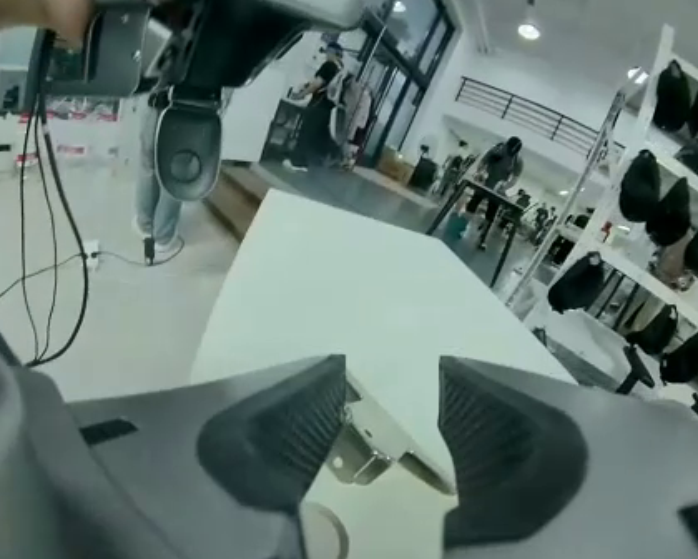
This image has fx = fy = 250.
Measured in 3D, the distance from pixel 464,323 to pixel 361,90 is 392 cm.
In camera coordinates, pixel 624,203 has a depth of 53 cm.
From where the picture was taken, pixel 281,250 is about 46 cm away.
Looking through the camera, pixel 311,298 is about 39 cm away.
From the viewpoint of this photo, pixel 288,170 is 295 cm away.
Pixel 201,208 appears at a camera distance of 185 cm.
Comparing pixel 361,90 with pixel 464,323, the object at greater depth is pixel 361,90.
